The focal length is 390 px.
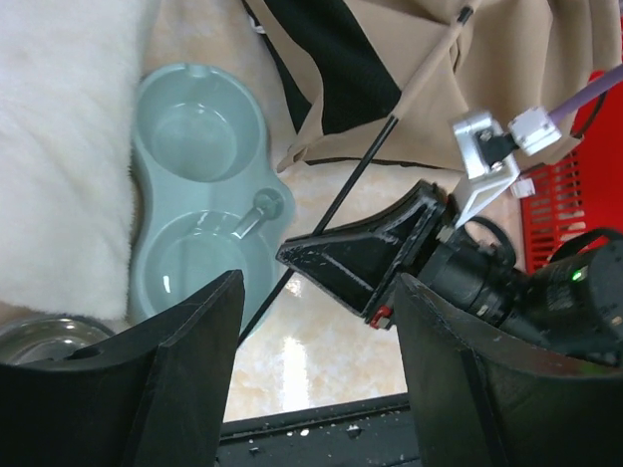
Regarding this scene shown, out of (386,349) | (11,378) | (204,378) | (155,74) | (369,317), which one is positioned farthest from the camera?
(386,349)

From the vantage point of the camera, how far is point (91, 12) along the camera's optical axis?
1.012 feet

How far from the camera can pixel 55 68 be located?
29.6 centimetres

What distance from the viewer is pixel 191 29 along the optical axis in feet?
1.50

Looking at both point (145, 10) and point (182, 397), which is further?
point (145, 10)

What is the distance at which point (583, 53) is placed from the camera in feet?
1.10

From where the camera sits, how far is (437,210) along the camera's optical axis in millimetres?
245

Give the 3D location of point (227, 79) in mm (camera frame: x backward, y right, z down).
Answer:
(-415, -90, -165)

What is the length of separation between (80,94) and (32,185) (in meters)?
0.08

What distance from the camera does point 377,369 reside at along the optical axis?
1.625 ft

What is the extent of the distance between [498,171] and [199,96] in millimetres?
327

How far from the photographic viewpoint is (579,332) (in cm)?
20.3

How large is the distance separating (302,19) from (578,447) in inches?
13.64

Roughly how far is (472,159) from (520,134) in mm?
31

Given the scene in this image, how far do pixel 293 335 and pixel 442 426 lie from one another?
0.38 m

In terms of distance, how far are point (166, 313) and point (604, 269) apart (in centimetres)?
20.7

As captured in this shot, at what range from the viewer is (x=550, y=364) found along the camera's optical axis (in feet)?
0.21

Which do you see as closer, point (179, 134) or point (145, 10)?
point (145, 10)

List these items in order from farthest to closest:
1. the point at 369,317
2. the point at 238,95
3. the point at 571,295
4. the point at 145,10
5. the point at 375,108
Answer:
the point at 238,95 > the point at 145,10 > the point at 375,108 > the point at 369,317 > the point at 571,295

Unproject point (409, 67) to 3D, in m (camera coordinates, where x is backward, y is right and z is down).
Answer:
(-0.280, 0.071, -0.120)

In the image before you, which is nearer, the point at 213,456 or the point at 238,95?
the point at 213,456

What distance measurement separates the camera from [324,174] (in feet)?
1.66

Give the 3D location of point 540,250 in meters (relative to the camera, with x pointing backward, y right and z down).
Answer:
(-0.611, 0.364, 0.027)
